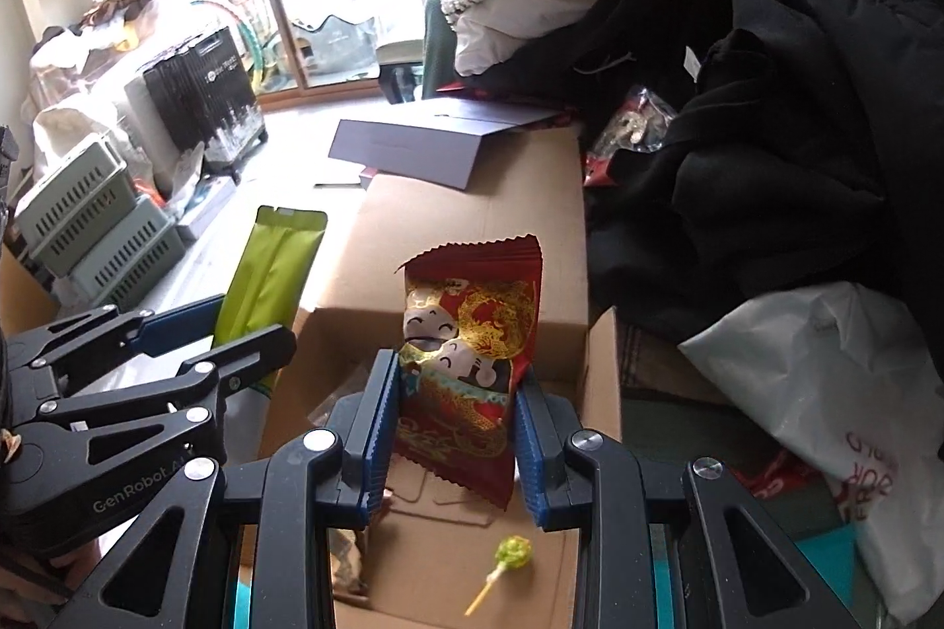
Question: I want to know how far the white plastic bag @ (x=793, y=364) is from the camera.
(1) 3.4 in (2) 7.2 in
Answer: 2

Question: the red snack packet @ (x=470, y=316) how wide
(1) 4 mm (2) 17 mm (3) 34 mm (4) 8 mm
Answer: 3

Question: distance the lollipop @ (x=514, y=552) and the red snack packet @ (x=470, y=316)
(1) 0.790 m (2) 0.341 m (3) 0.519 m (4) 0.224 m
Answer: 4

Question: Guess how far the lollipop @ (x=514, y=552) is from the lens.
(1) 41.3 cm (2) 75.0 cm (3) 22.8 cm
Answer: 3

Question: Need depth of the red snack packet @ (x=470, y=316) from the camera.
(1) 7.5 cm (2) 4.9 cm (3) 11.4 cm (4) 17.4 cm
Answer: 3

